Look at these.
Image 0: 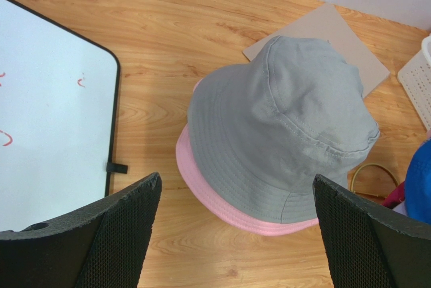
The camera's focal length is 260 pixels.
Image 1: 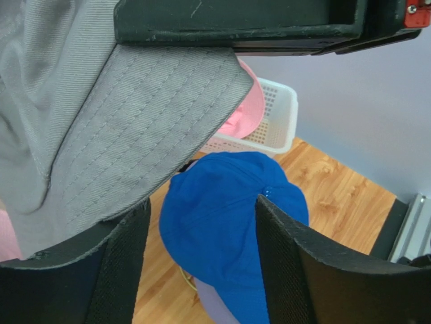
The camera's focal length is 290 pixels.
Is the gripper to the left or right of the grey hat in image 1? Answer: right
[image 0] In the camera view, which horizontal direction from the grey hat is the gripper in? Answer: left
